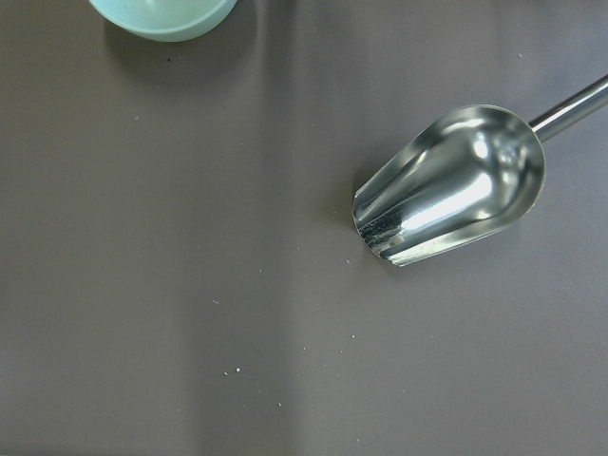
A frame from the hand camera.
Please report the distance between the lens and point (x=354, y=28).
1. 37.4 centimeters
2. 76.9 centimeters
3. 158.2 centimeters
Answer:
1. 37.4 centimeters
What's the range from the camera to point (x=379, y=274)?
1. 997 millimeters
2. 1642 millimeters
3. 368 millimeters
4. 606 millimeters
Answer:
3. 368 millimeters
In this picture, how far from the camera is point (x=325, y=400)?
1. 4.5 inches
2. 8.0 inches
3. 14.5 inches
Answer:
3. 14.5 inches
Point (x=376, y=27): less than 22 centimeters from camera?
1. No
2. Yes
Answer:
1. No
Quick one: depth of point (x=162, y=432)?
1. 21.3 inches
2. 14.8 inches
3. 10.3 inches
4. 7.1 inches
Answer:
2. 14.8 inches
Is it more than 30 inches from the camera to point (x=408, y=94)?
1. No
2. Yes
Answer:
1. No
